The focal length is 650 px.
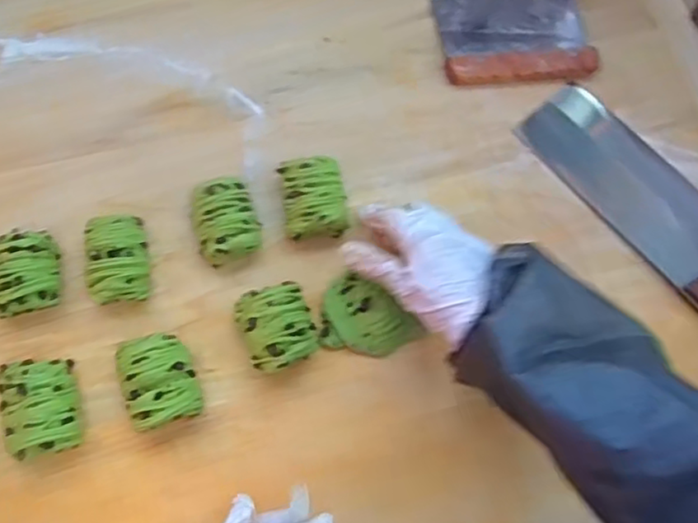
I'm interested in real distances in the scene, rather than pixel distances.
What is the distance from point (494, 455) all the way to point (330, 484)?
0.133 meters

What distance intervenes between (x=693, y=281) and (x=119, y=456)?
517 mm

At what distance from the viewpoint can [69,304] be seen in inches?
20.17

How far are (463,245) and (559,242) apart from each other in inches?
6.33

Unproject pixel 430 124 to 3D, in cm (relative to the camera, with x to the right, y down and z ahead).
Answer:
(7.4, -13.3, 64.3)

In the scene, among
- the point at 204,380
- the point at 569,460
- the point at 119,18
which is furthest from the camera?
the point at 119,18

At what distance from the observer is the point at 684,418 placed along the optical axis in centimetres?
39.4

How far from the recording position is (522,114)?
664 mm

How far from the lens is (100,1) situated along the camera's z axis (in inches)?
23.78

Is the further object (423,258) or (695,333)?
(695,333)

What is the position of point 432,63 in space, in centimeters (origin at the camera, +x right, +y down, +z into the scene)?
(7.8, -19.6, 65.5)

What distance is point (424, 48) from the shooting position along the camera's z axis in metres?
0.658

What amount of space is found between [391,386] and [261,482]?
5.14 inches

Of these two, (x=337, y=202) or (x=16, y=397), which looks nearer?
(x=16, y=397)

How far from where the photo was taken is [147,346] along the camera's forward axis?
491mm

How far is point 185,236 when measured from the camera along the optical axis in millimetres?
555

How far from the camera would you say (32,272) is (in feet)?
1.590

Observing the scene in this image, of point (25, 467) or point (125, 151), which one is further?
point (125, 151)

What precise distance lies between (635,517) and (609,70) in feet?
1.467

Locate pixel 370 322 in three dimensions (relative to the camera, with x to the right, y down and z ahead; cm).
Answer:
(1.4, 4.9, 55.2)

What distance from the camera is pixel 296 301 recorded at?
526mm

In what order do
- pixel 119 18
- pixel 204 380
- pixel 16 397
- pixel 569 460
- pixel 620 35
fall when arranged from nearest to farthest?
pixel 569 460, pixel 16 397, pixel 204 380, pixel 119 18, pixel 620 35

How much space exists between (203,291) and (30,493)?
0.208 metres
